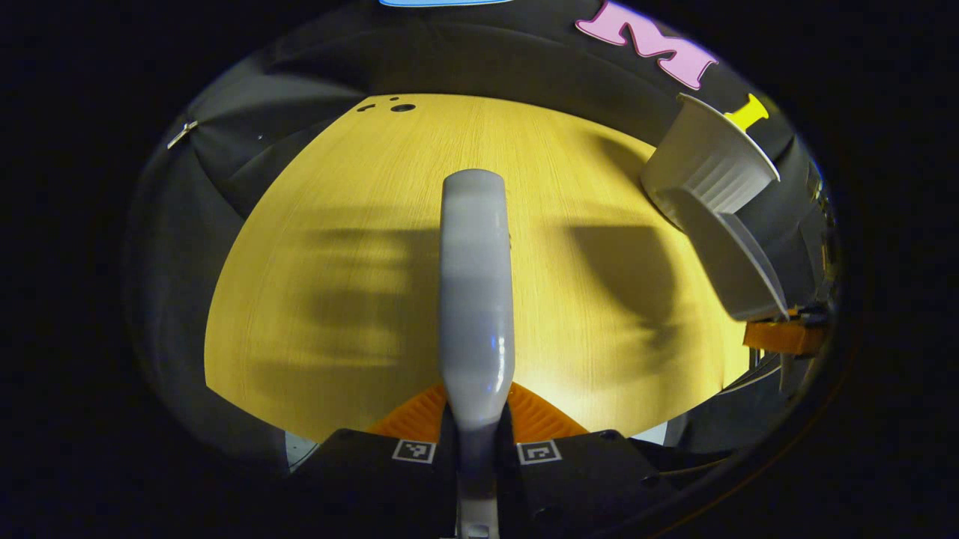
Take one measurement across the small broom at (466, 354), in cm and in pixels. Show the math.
Physical size ≈ 3.4 cm
Opposite edges: (439, 354), (514, 354)
Apparent size = 514 - 439 = 75 px
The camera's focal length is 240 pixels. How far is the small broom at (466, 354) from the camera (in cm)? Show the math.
Depth = focal length · physical size / apparent size = 240 · 3.4 / 75 = 10.9 cm
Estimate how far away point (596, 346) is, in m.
0.19
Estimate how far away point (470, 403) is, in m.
0.09
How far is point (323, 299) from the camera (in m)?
0.18
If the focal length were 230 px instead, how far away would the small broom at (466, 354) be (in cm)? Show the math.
Depth = focal length · physical size / apparent size = 230 · 3.4 / 75 = 10.4 cm
